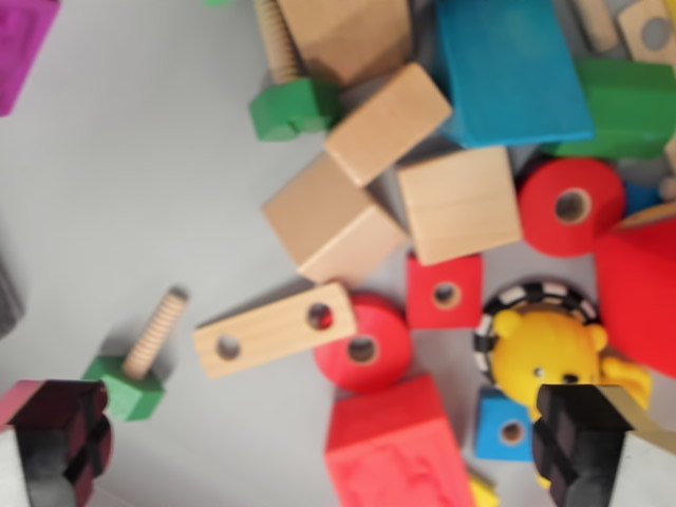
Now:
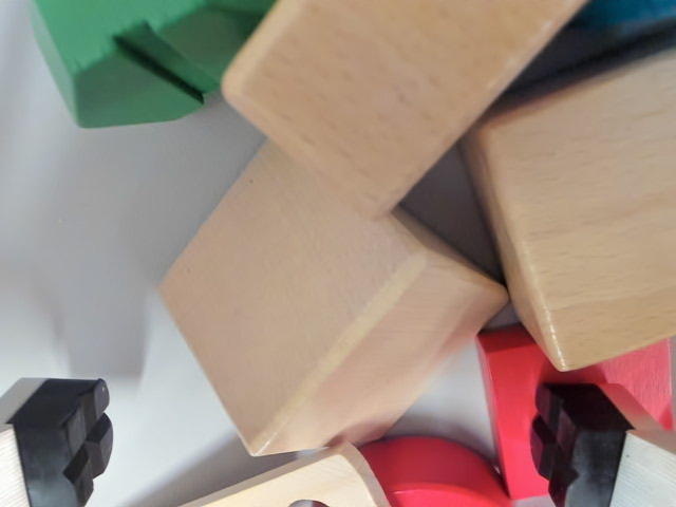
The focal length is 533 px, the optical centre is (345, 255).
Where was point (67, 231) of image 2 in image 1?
[230, 178]
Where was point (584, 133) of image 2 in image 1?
[438, 175]
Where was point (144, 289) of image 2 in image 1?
[255, 209]
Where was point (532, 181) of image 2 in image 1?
[418, 189]
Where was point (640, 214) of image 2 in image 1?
[455, 208]
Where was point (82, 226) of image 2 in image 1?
[237, 177]
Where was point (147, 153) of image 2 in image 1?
[271, 152]
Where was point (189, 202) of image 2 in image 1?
[284, 174]
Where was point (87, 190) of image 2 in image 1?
[243, 162]
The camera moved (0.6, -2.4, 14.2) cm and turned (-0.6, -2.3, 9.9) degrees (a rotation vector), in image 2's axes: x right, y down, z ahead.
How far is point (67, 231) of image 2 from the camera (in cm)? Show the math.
Same point in image 1: (230, 178)
Lens distortion: small
Corrected for the turn = (230, 178) rotated by (0.6, 2.3, -9.9) degrees = (240, 192)
Parallax in x = 240 - 67 = 173 px
Pixels from centre = 240 - 345 = -105 px
Depth = (focal length * move right - pixels from centre * move ahead) / parallax = (533 * 0.6 - (-105) * 14.2) / 173 = (319.8 - (-1491)) / 173 = 1810.8 / 173 = 10.5 cm
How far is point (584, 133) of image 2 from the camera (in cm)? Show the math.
Same point in image 1: (438, 175)
Lens distortion: small
Corrected for the turn = (438, 175) rotated by (0.6, 2.3, -9.9) degrees = (444, 152)
Parallax in x = 444 - 584 = -140 px
Pixels from centre = 444 - 345 = 99 px
Depth = (focal length * move right - pixels from centre * move ahead) / parallax = (533 * 0.6 - 99 * 14.2) / (-140) = (319.8 - 1405.8) / (-140) = -1086 / (-140) = 7.8 cm
